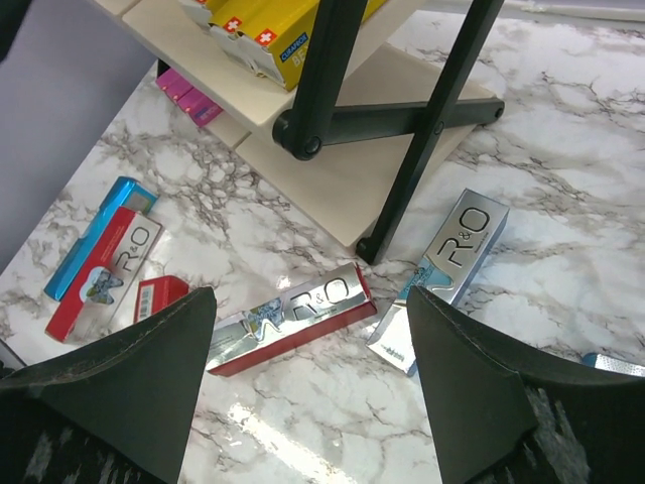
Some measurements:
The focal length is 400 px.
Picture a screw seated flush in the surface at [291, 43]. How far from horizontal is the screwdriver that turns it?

Approximately 1 degree.

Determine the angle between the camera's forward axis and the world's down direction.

Approximately 30 degrees.

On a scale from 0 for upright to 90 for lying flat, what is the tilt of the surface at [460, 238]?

Approximately 90 degrees.

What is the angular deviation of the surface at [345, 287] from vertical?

Approximately 88 degrees.

